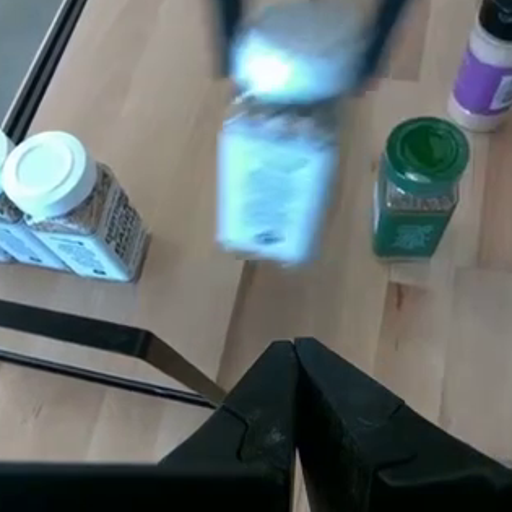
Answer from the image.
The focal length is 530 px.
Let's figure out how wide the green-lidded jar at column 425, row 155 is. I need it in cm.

Approx. 4.5 cm.

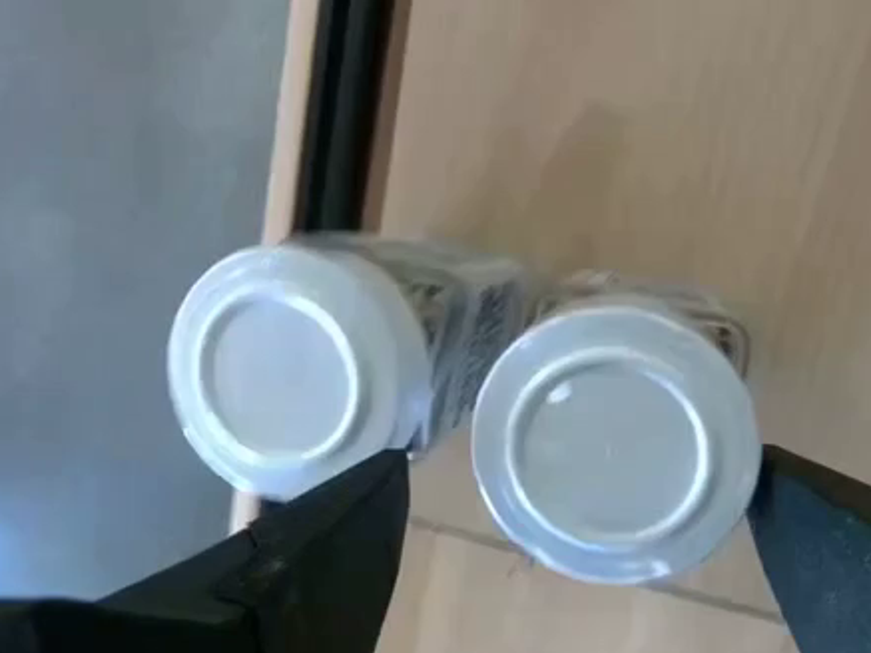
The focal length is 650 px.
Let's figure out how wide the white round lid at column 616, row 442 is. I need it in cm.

Approx. 4.3 cm.

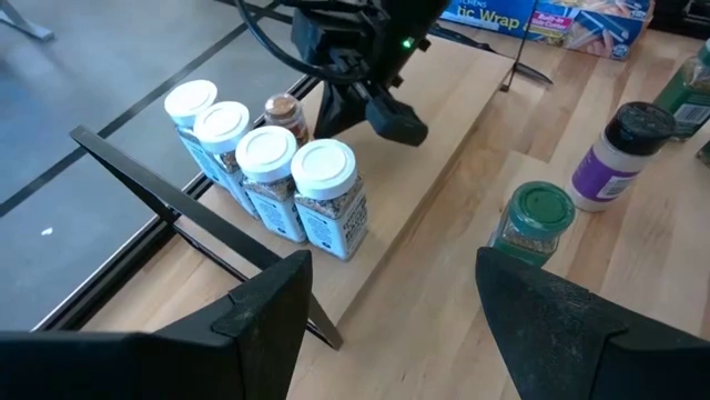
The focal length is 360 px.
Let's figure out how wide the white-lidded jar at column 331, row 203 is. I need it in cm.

Approx. 5.1 cm.

